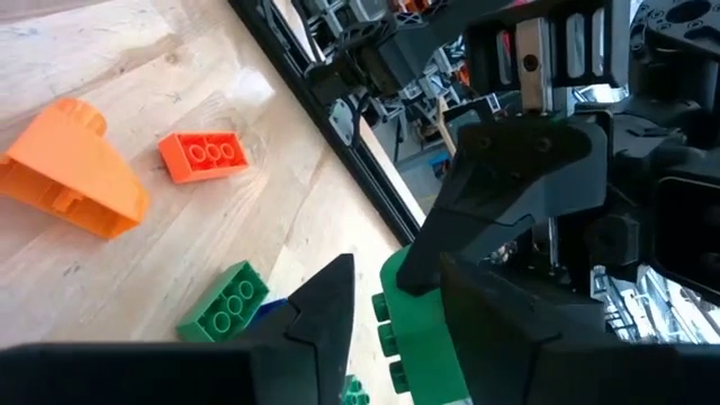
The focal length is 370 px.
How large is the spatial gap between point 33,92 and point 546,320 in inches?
10.77

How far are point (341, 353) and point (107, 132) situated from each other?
23.6cm

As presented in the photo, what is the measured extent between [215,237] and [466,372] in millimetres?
239

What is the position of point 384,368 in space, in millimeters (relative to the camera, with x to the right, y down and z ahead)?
(26, 193, 427)

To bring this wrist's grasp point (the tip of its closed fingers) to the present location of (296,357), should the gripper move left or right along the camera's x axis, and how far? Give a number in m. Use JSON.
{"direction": "left", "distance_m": 0.019}

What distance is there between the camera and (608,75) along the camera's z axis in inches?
4.95

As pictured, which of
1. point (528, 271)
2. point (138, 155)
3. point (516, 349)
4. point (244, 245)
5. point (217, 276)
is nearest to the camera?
point (516, 349)

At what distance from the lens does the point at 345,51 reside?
1.453 feet

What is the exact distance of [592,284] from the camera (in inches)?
6.23

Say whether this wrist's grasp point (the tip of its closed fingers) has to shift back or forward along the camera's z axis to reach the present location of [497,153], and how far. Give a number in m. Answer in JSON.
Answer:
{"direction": "forward", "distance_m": 0.037}

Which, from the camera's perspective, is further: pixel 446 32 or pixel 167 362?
pixel 446 32

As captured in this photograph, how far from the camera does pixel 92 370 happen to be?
1.36 inches

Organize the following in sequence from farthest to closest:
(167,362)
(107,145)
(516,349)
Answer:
(107,145)
(516,349)
(167,362)

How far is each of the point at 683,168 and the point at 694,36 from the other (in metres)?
0.103

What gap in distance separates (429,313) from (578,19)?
113 millimetres

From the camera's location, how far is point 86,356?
0.112ft

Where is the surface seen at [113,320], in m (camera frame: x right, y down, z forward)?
(-0.137, 0.064, 0.198)

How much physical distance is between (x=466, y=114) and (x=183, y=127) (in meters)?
1.987

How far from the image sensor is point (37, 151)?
0.551ft

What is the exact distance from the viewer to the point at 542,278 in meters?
0.165

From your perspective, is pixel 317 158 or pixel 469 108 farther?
pixel 469 108

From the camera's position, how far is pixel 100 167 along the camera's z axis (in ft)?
0.627

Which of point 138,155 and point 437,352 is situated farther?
point 138,155

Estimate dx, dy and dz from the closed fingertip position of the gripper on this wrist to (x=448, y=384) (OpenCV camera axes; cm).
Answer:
(1.7, 3.8, 0.5)

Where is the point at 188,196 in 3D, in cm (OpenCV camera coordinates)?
(-13.0, -0.6, 27.2)

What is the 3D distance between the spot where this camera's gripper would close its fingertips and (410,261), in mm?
17

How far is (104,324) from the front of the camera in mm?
193
